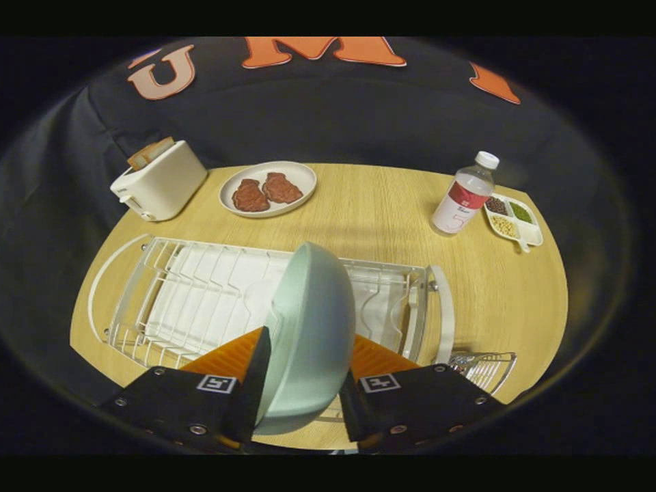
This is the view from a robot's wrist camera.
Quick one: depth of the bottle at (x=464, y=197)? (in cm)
26.1 centimeters
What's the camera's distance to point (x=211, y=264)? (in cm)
33.5 centimeters
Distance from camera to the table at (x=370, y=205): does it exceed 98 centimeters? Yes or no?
no
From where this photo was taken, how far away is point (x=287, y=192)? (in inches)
16.0 inches
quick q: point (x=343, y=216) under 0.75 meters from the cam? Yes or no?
yes
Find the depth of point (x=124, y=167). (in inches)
20.4 inches
